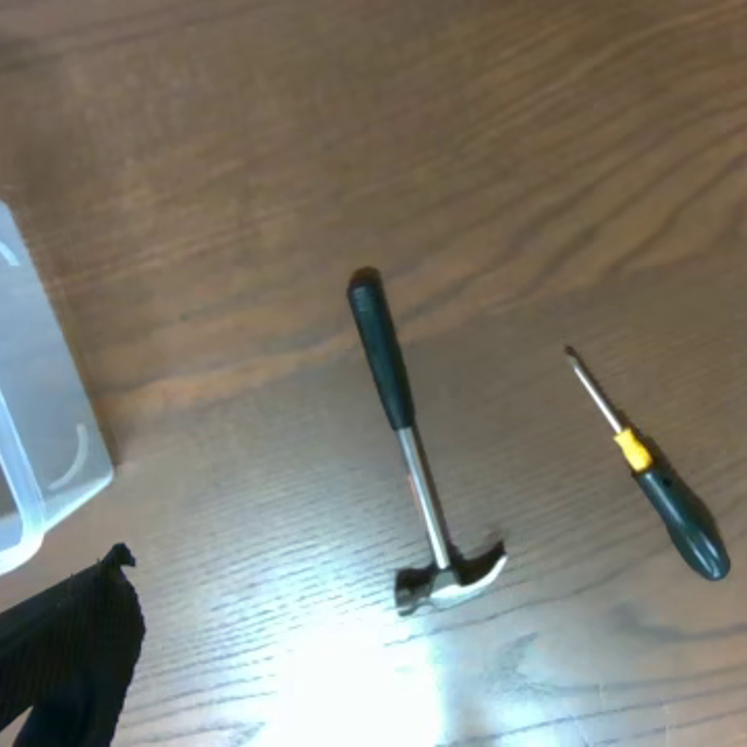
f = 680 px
Prompt: How much more must the gripper move forward for its fingers to be level with the metal rod at (411, 449)?
A: 0.44 m B: 0.25 m
Response: B

Prompt: In the direction the gripper is pointing, how far off is the hammer at (440, 584)?
A: 0.08 m B: 0.15 m C: 0.22 m D: 0.11 m
Response: C

Prompt: Need the left-right offset of the screwdriver at (683, 515) wrt the fingertips.
A: left 0.12 m B: right 0.12 m
Response: B

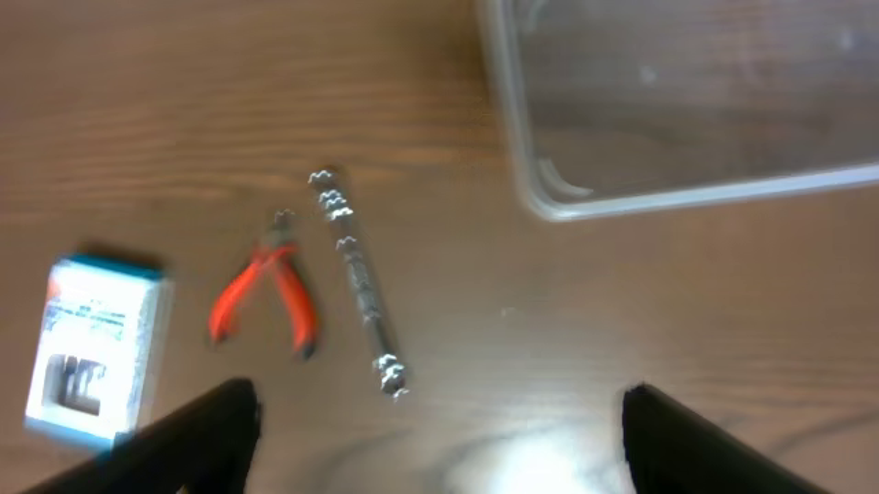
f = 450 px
Prompt: How much more must the gripper move forward for its fingers to be level with the metal rod at (324, 180)?
A: 0.16 m B: 0.10 m C: 0.24 m D: 0.07 m
Response: C

Prompt: Need the left-right offset of the metal rod at (324, 180) wrt the fingertips.
A: left 0.09 m B: right 0.09 m
Response: A

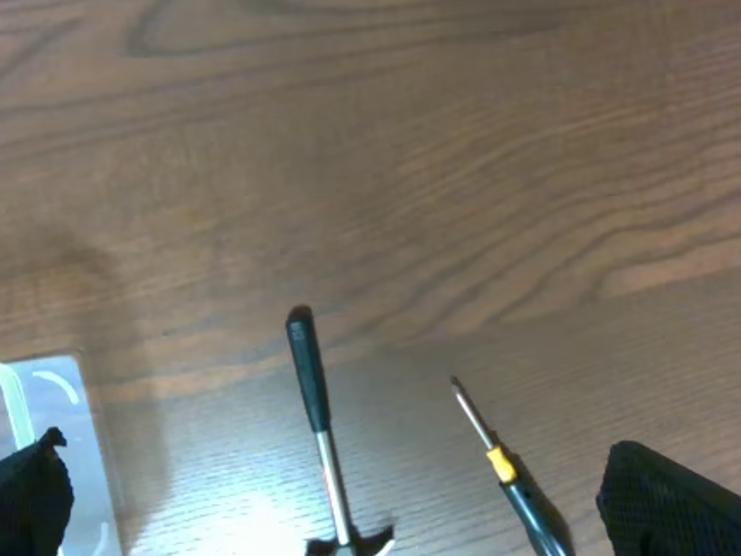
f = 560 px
Prompt: How much more must the gripper move forward for its fingers to be level with the screwdriver at (547, 536)?
A: 0.30 m B: 0.44 m C: 0.20 m D: 0.66 m
Response: C

Prompt: Need the left-right offset of the screwdriver at (547, 536) wrt the fingertips.
A: left 0.15 m B: right 0.15 m
Response: B

